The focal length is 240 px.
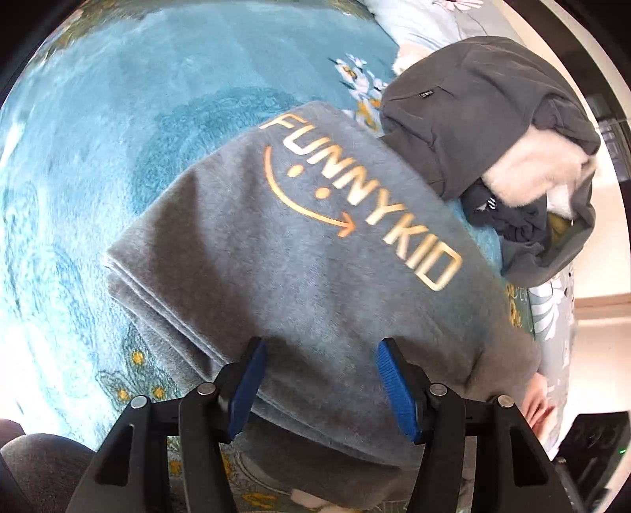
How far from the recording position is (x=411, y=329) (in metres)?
0.127

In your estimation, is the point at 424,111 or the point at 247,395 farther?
the point at 424,111

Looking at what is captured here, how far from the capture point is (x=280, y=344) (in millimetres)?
115

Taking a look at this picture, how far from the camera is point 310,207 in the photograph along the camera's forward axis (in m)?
0.127

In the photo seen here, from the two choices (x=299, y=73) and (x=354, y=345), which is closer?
(x=354, y=345)

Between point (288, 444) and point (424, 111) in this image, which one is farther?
point (424, 111)

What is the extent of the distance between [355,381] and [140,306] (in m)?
0.116

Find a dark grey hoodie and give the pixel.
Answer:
(465, 118)

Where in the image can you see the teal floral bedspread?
(118, 130)

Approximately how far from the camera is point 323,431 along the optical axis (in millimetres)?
114

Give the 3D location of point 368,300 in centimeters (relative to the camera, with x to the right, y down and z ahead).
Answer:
(2.7, 1.2, 12.4)

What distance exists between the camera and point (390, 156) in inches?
5.92

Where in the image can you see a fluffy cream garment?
(532, 174)

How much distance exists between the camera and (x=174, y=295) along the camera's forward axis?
0.098 meters

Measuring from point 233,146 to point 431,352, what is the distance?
16.8 cm

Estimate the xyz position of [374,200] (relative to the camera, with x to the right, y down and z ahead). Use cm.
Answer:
(3.4, -4.6, 13.8)

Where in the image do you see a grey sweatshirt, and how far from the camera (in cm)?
(244, 253), 11.6 cm

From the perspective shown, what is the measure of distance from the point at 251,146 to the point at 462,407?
16.0 cm

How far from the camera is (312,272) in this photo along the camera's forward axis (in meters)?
0.121

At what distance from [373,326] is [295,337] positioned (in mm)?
40

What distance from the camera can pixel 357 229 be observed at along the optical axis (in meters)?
0.131
